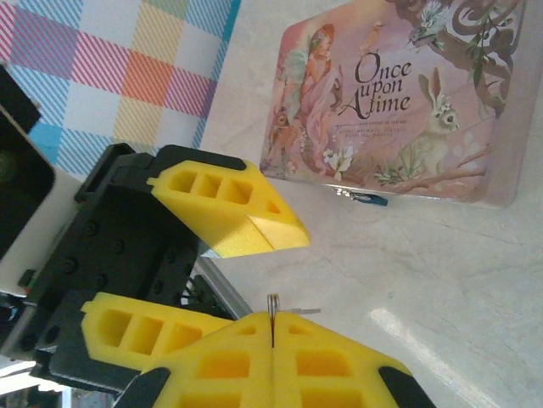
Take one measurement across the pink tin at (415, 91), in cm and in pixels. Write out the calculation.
True size ≈ 25.3 cm
Edge pixels: (274, 76), (533, 105)
Apparent size = √((533 − 274)² + (105 − 76)²) = 261 px
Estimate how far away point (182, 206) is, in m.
0.14
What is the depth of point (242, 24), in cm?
63.3
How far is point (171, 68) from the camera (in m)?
0.69
